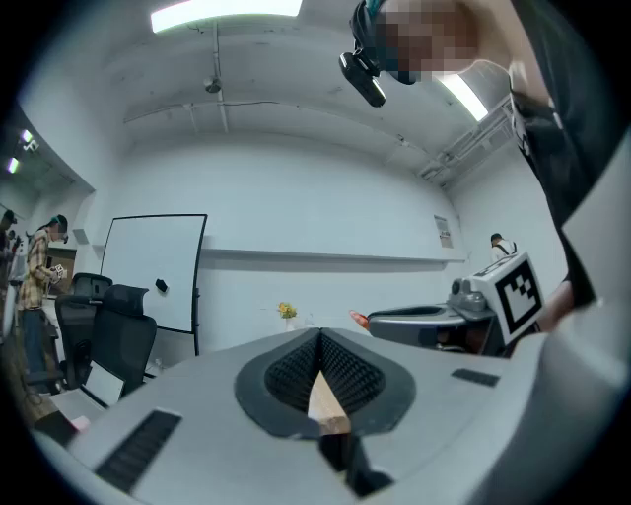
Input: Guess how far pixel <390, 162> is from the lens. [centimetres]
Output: 201
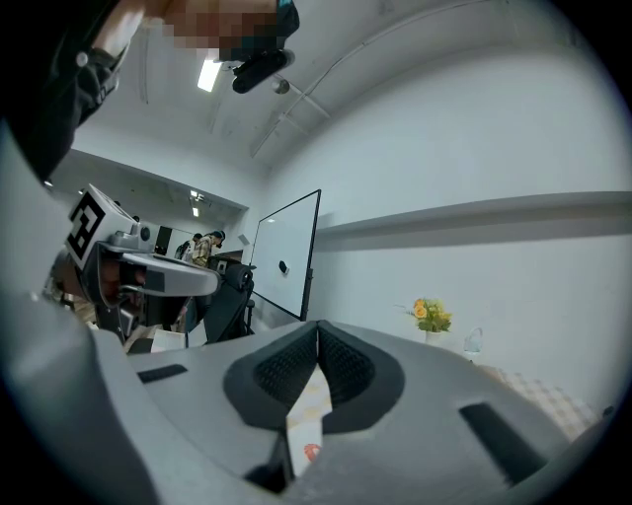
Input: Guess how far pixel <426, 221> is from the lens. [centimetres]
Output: 74
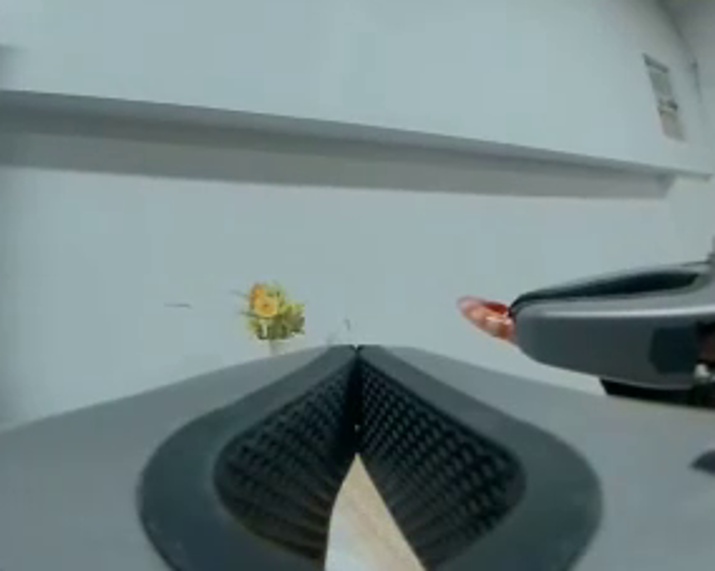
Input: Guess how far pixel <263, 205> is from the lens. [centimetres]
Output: 104
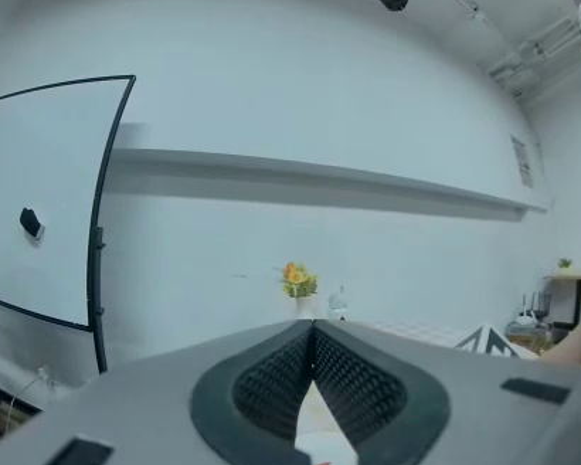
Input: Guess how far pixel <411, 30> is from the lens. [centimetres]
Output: 117
